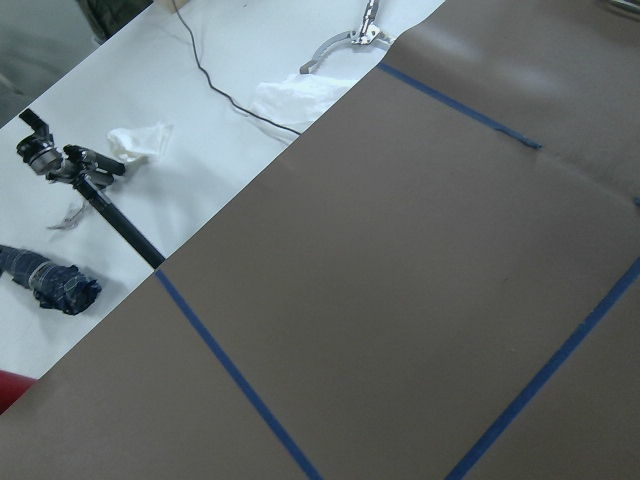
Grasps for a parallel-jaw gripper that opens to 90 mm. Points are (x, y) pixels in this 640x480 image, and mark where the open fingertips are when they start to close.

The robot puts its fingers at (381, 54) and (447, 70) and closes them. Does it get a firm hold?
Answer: Yes

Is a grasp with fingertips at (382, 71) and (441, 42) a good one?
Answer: Yes

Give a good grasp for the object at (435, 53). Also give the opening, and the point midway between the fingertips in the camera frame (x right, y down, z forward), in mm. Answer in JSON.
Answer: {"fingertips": [[386, 74], [439, 42]], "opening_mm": 72, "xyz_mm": [107, -214, 541]}

